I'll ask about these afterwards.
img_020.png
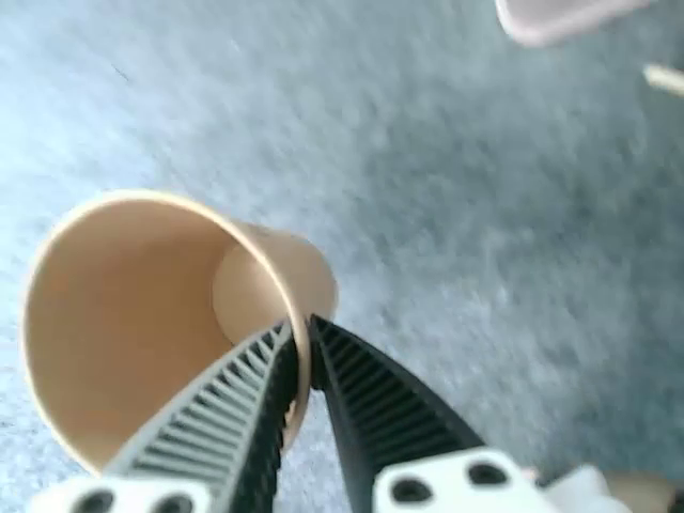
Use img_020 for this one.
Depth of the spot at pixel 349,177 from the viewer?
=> About 26.6 centimeters from the camera.
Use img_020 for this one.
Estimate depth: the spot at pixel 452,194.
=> Somewhere near 24.3 centimeters.
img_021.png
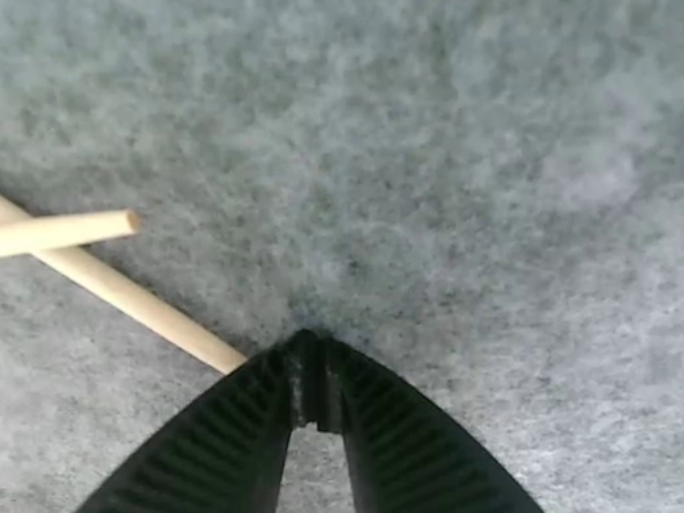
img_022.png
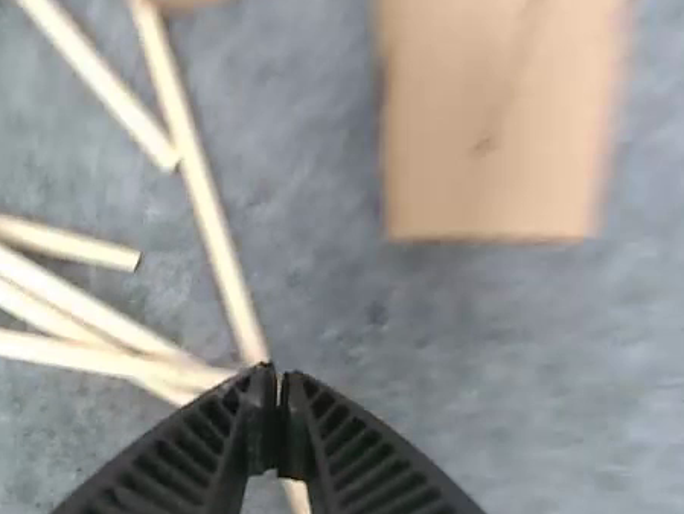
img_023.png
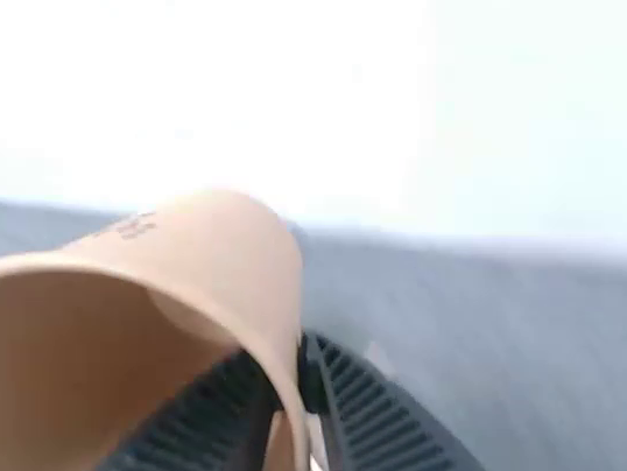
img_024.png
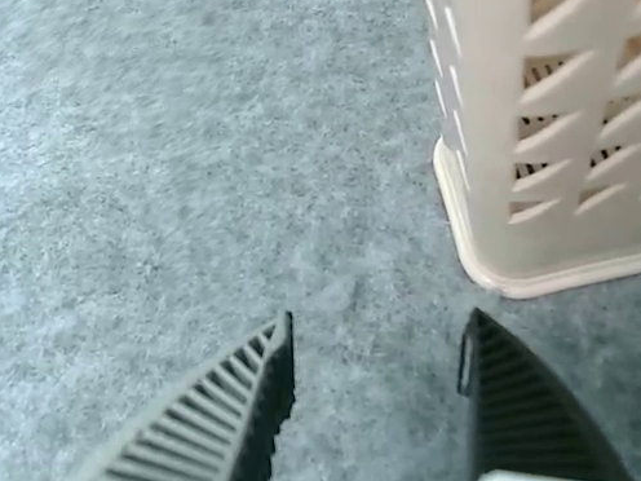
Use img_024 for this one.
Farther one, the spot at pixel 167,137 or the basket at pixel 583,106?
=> The spot at pixel 167,137 is farther.
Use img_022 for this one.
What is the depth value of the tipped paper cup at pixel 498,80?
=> Around 16.4 centimeters.
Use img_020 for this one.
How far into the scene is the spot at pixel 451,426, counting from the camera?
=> Close to 8.6 centimeters.
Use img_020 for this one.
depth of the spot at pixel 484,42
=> Around 24.3 centimeters.
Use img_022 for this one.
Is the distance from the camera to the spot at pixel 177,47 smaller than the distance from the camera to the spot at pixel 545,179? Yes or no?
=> no
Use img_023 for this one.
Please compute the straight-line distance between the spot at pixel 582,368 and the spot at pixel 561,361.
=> About 1.7 centimeters, straight-line.
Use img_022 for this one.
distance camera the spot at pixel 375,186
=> About 21.8 centimeters from the camera.
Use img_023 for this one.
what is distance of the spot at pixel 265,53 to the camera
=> Depth: 47.1 centimeters.
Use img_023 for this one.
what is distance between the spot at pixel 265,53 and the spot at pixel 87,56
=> Just about 16.9 centimeters.
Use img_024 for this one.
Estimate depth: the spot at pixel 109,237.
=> Estimated at 22.6 centimeters.
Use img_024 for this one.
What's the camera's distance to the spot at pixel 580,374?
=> 16.0 centimeters, roughly.
